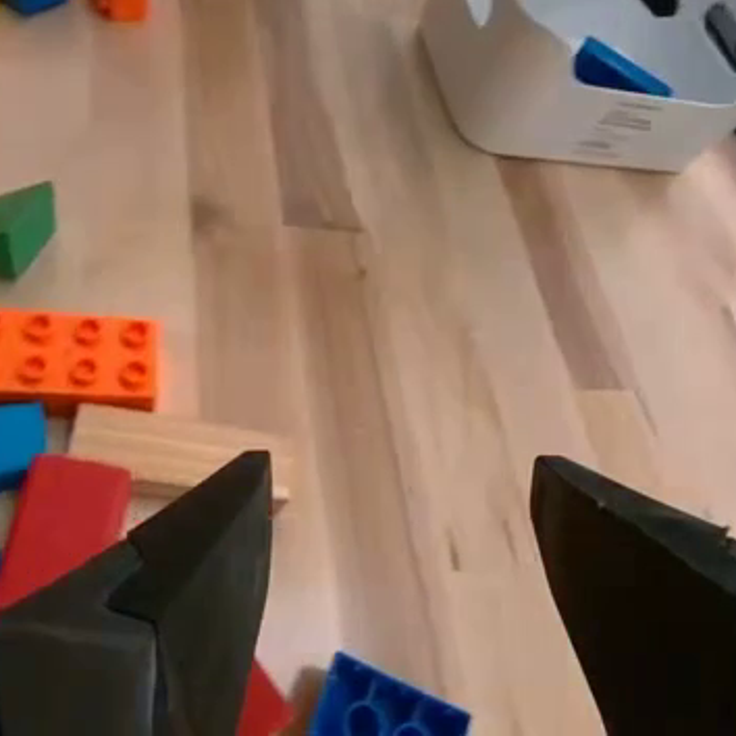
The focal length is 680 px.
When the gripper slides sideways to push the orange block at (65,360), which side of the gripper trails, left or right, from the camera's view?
Right.
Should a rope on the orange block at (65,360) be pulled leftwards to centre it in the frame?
No.
